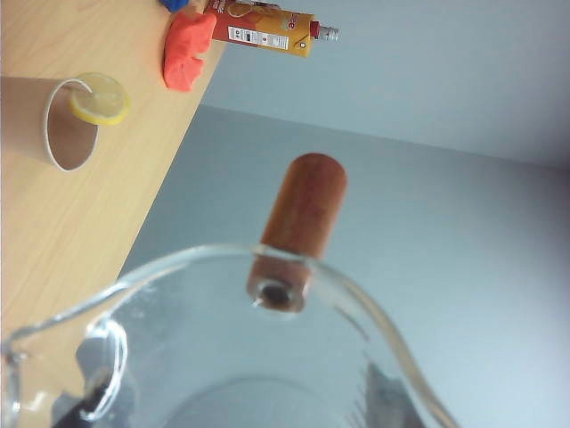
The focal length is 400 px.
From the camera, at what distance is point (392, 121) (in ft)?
7.850

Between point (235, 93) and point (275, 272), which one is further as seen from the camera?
point (235, 93)

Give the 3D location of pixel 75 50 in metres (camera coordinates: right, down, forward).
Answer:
(-0.246, -0.186, 0.466)

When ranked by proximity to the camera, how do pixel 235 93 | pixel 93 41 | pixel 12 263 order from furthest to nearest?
pixel 235 93 > pixel 93 41 > pixel 12 263

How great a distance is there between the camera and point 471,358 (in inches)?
69.82

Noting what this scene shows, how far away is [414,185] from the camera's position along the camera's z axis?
230.7cm

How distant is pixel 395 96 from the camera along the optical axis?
224.3 centimetres

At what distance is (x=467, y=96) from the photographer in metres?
2.161

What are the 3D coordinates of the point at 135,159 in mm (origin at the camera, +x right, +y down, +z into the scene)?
(-255, -88, 672)

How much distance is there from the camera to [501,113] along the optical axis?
7.211 ft

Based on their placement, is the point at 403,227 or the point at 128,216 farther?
the point at 403,227

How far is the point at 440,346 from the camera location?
1792mm

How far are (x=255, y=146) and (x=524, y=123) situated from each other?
149.6 cm

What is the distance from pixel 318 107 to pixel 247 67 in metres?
0.471

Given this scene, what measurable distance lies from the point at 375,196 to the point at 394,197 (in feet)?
0.360

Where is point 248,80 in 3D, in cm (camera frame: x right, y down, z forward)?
(-24.4, -76.5, 235.4)

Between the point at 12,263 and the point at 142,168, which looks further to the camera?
the point at 142,168

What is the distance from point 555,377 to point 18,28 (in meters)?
2.146

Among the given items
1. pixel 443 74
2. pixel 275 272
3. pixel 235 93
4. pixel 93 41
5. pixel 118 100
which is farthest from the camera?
pixel 235 93

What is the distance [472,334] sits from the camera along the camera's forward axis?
1832 mm

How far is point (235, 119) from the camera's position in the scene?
8.278 feet

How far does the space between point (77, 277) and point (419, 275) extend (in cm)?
170.4

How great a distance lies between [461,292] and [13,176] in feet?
6.333
